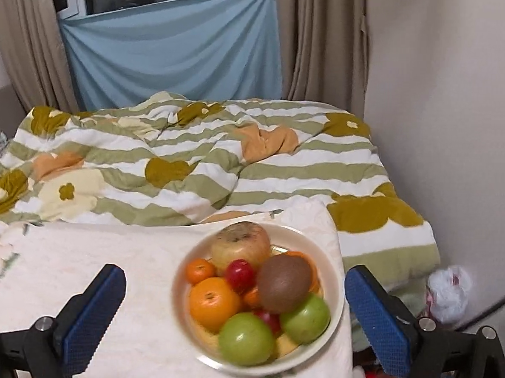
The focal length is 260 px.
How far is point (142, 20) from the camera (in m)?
1.168
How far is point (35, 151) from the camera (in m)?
0.933
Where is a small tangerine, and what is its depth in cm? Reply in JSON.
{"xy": [200, 270], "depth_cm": 29.1}
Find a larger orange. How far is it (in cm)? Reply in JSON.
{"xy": [213, 303], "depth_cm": 24.3}
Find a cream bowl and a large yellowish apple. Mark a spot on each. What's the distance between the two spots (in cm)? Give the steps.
Cream bowl: at (333, 277), depth ≈ 27.5 cm
Large yellowish apple: at (241, 246), depth ≈ 27.7 cm
Offset across the image ≈ 11.4 cm
Depth offset = 27.7 − 27.5 = 0.2 cm
Straight-line distance = √(offset across the image² + depth offset²) = √(11.4² + 0.2²) = 11.4 cm
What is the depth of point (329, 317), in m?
0.224
